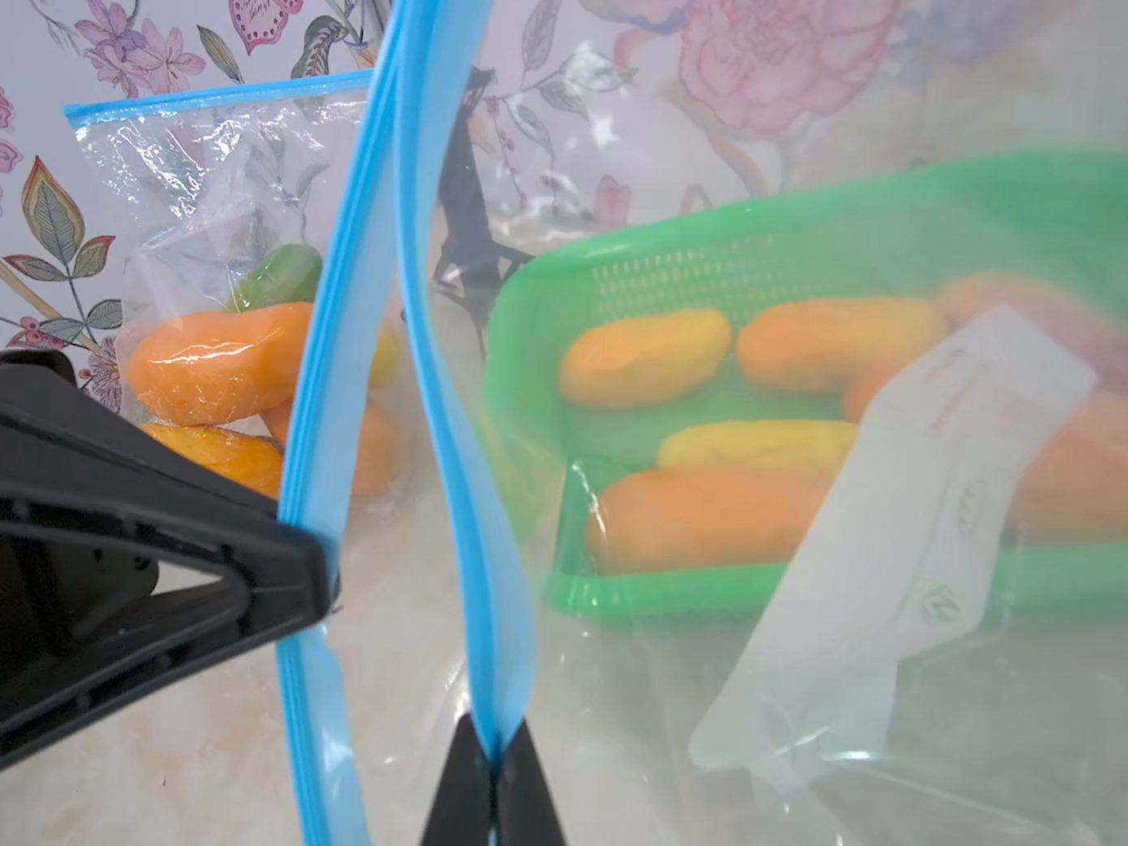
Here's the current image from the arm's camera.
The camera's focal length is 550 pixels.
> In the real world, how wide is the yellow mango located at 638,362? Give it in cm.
5.8 cm
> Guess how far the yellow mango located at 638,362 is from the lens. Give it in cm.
36.0 cm
